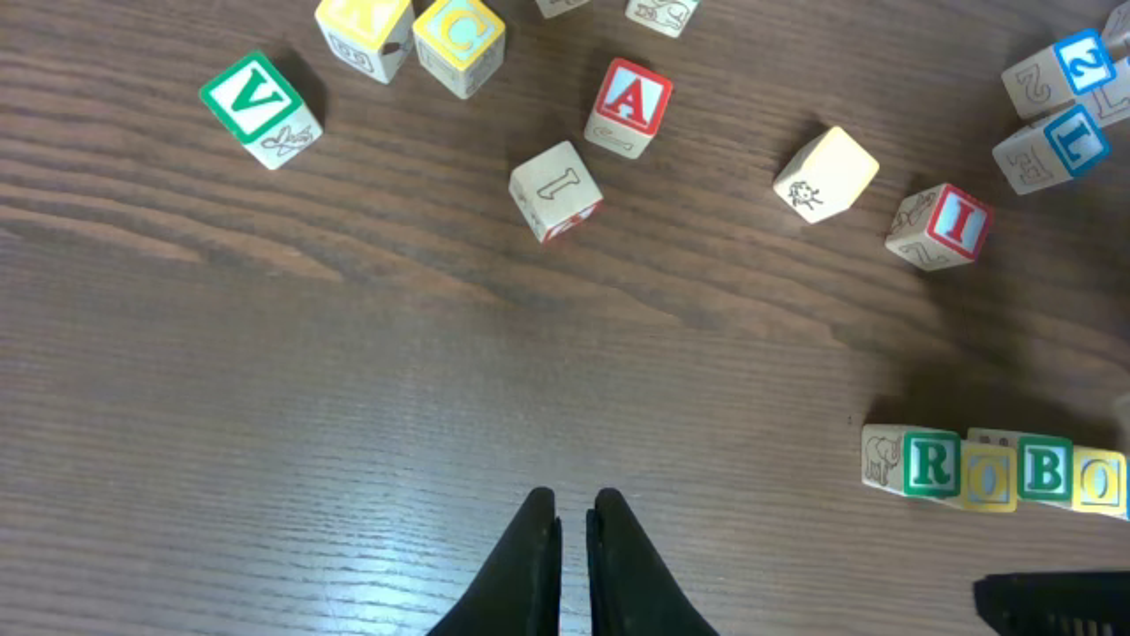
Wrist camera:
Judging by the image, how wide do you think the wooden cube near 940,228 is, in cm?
roughly 4.1 centimeters

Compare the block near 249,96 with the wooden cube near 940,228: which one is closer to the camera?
the block

